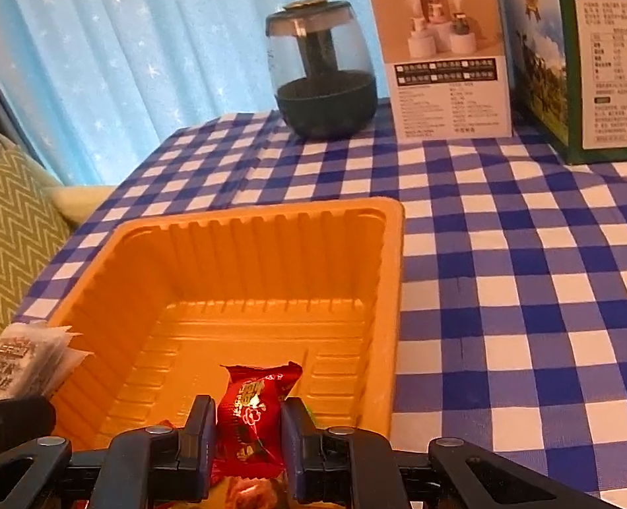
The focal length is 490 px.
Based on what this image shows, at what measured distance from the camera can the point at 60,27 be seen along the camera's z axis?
1.00 metres

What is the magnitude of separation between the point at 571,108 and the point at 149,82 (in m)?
0.88

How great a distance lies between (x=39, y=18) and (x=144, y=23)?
1.157 feet

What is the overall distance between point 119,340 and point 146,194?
0.29 metres

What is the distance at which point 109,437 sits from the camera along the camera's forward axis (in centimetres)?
27.8

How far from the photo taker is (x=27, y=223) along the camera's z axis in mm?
1054

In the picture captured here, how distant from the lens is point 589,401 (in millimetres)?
237

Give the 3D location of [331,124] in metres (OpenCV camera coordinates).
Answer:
(0.024, -0.154, 0.576)

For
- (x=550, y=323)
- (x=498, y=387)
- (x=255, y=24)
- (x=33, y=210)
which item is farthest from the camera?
(x=33, y=210)

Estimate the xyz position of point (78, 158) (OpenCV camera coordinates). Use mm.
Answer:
(-661, -285, 1279)

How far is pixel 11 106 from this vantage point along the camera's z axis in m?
1.19

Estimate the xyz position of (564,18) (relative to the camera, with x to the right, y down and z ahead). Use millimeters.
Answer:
(226, -209, 359)

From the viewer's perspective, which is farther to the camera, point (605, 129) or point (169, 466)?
point (605, 129)

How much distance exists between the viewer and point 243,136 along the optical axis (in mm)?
667

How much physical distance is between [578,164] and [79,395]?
47.5cm

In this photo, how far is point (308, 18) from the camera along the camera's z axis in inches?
20.77

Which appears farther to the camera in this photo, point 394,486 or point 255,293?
point 255,293

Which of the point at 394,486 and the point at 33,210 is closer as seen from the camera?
the point at 394,486

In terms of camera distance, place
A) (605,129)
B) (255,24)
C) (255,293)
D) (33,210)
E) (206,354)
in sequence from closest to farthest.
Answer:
1. (206,354)
2. (255,293)
3. (605,129)
4. (255,24)
5. (33,210)

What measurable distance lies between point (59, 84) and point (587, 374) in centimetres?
127.6

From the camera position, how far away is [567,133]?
1.385ft

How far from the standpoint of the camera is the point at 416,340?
0.30 metres

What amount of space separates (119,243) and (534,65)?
445 mm
